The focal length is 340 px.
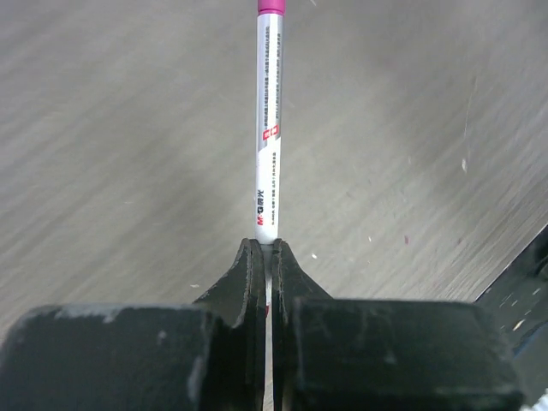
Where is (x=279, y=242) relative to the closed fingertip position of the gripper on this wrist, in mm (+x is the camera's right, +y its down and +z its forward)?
(5, -4, -12)

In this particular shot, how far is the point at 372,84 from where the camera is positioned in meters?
0.29

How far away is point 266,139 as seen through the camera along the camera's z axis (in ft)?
0.43

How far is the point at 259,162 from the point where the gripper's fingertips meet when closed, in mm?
40

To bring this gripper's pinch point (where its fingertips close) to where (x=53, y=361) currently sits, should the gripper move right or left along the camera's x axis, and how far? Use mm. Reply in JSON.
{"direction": "left", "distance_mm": 17}

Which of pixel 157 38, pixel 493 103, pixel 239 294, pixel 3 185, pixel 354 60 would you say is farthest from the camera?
pixel 493 103

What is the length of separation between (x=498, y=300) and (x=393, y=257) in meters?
0.11

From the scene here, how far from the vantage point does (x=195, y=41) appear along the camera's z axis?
26.1 cm

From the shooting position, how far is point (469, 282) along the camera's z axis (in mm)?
295

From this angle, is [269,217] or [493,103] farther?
[493,103]

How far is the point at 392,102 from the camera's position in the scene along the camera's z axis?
288 millimetres

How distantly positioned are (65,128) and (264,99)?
0.611 feet

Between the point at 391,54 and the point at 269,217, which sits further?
the point at 391,54

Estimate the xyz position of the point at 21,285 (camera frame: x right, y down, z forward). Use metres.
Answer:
(-0.176, 0.054, 0.232)

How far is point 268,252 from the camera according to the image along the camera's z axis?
137mm

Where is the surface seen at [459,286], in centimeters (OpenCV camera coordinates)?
(16.2, 6.9, 29.3)

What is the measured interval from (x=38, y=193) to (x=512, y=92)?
409 mm

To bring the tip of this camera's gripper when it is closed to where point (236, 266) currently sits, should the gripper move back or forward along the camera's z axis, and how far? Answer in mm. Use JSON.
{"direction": "back", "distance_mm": 39}

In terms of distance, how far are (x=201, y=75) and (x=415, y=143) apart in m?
0.19

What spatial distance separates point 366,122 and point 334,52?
0.06m

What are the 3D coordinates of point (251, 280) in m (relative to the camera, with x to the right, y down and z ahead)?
(-0.007, 0.021, 0.098)

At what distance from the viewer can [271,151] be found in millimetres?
132

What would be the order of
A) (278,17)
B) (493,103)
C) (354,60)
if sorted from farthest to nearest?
(493,103), (354,60), (278,17)

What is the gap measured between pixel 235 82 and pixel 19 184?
0.17 meters

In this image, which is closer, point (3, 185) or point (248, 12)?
point (3, 185)

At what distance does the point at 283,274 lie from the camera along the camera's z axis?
0.10 metres

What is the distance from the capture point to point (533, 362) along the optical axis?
30.0cm
